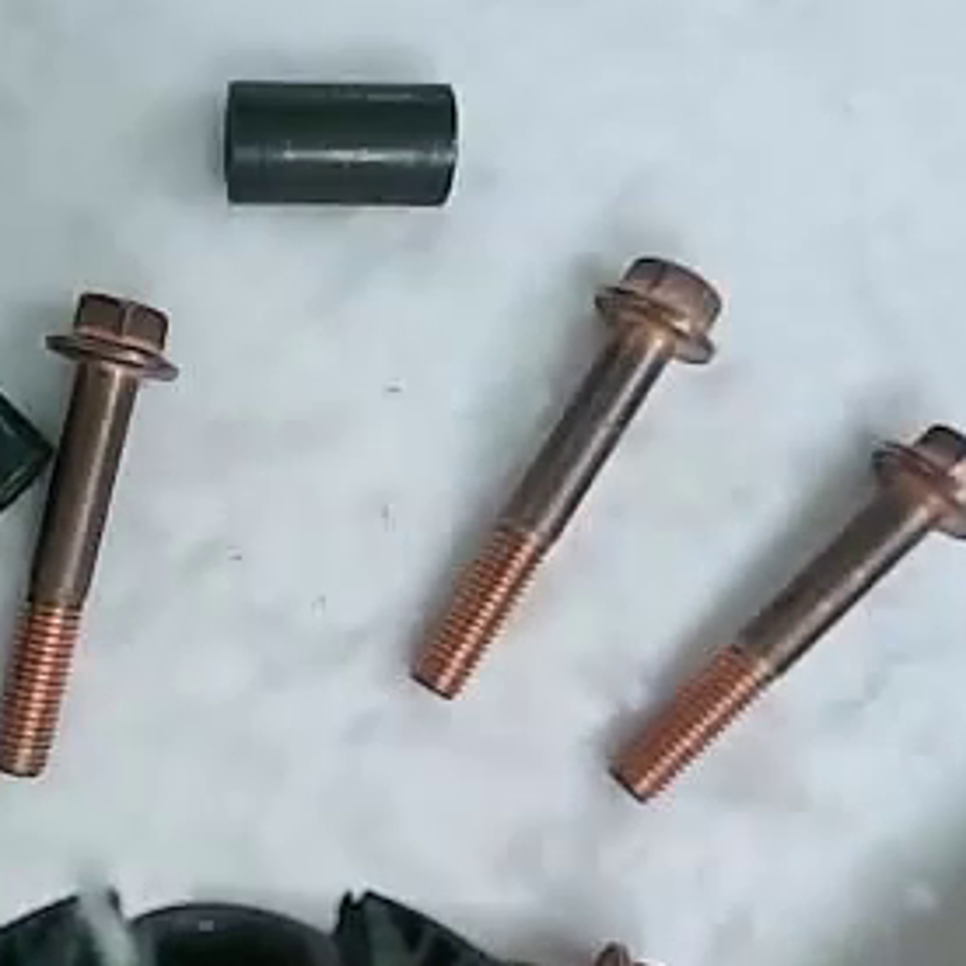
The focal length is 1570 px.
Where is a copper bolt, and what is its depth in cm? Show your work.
Position in the image: (659, 313)
Opposite edges: (427, 630), (693, 274)
Size in pixels = sqrt((693 - 427)^2 + (630 - 274)^2) = 444 px
Physical size: about 6.9 cm
Depth = focal length * physical size / size in pixels = 1570 * 6.9 / 444 = 24.4 cm
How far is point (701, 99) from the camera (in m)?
0.256
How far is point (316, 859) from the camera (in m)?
0.260
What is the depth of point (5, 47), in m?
0.247
